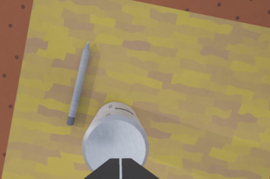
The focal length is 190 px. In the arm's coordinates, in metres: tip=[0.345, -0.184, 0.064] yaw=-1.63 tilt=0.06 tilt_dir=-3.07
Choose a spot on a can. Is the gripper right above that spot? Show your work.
Can: at (115, 137)
Going straight down, the gripper lands at: (120, 146)
Error right in the picture ~ -0.005 m
Error up in the picture ~ 0.009 m
Picture right, in the arm's axes = (cos(yaw), sin(yaw)) = (cos(-1.63), sin(-1.63)) = (-0.059, -0.998)
Picture up, in the arm's axes = (-sin(yaw), cos(yaw)) = (0.998, -0.059)
Move = error right * picture right + error up * picture up = -0.005 * (-0.059, -0.998) + 0.009 * (0.998, -0.059) = (0.009, 0.004) m
New position = tip + move = (0.345, -0.184) + (0.009, 0.004) = (0.354, -0.180) m
Length of the move = sqrt(0.009**2 + 0.004**2) = 0.010 m
Lined up (within 0.02 m)? 0.010 < 0.02, so yes
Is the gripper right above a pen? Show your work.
Pen: at (78, 85)
Going straight down, the gripper lands at: (120, 146)
Error right in the picture ~ -0.059 m
Error up in the picture ~ 0.057 m
Picture right, in the arm's axes = (cos(yaw), sin(yaw)) = (cos(-1.63), sin(-1.63)) = (-0.059, -0.998)
Picture up, in the arm's axes = (-sin(yaw), cos(yaw)) = (0.998, -0.059)
Move = error right * picture right + error up * picture up = -0.059 * (-0.059, -0.998) + 0.057 * (0.998, -0.059) = (0.060, 0.056) m
New position = tip + move = (0.345, -0.184) + (0.060, 0.056) = (0.405, -0.128) m
Length of the move = sqrt(0.060**2 + 0.056**2) = 0.082 m
Lined up (within 0.02 m)? 0.082 >= 0.02, so no
